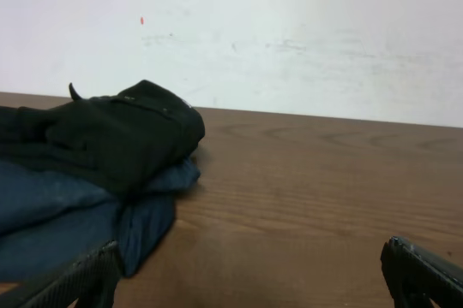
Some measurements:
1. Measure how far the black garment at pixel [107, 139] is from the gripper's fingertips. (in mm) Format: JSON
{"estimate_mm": 217}
